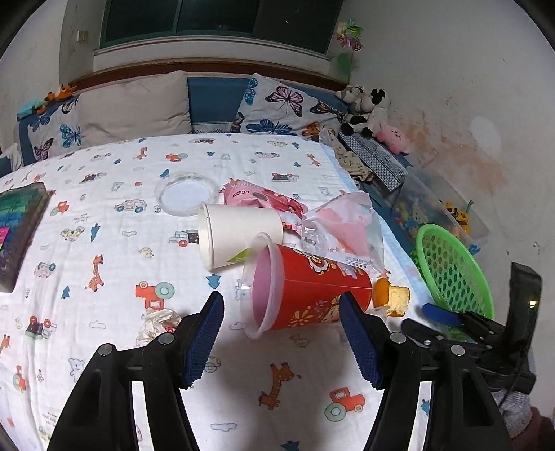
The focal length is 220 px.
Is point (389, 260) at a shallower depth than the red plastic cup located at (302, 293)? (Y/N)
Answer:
N
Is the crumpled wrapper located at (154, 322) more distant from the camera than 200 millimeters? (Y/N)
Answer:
N
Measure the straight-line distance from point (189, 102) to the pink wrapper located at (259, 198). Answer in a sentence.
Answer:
As the crow flies, point (189, 102) to the pink wrapper located at (259, 198) is 1030 millimeters.
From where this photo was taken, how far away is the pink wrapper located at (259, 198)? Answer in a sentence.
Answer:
Seen from the camera, the pink wrapper located at (259, 198) lies at a depth of 273 millimeters.
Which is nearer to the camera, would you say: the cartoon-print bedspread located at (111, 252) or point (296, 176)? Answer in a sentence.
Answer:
Of point (296, 176) and the cartoon-print bedspread located at (111, 252), the one nearer the lens is the cartoon-print bedspread located at (111, 252).
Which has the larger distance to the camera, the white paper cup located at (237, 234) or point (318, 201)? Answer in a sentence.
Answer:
Seen from the camera, of the white paper cup located at (237, 234) and point (318, 201) the further one is point (318, 201).
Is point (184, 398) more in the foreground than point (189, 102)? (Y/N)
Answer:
Y
